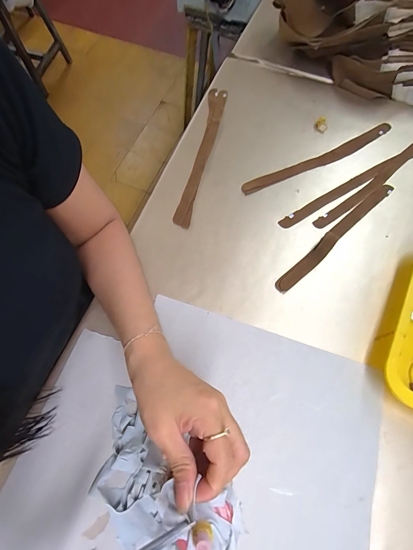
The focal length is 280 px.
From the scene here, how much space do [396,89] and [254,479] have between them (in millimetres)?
711

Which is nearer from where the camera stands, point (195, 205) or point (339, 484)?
point (339, 484)

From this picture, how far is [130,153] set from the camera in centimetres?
141.4

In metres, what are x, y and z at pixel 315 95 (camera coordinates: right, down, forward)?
(0.218, -0.359, 0.564)

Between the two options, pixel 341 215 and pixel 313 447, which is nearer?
pixel 313 447

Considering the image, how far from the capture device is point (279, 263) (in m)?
0.429

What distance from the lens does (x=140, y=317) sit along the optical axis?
29.1cm

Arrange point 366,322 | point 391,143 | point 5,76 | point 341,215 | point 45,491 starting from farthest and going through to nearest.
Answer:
1. point 391,143
2. point 341,215
3. point 366,322
4. point 45,491
5. point 5,76

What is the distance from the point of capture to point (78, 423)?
0.353 m

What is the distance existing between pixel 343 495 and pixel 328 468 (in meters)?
0.030

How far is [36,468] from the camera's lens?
1.060 feet

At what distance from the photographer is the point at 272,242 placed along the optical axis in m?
0.443

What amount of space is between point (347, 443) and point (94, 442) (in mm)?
307

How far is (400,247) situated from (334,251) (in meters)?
0.111

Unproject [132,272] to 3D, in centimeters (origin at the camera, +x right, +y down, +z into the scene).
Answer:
(-8.6, -0.3, 32.6)

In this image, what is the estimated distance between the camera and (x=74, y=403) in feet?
1.191

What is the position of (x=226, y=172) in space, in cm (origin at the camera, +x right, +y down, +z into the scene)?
(3.6, -18.0, 49.5)

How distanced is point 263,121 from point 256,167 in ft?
0.387

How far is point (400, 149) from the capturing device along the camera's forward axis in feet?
1.678

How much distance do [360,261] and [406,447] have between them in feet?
0.814

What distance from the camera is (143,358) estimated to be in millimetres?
260

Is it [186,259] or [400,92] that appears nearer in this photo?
[186,259]

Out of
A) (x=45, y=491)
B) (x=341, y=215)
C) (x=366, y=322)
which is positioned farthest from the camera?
(x=341, y=215)
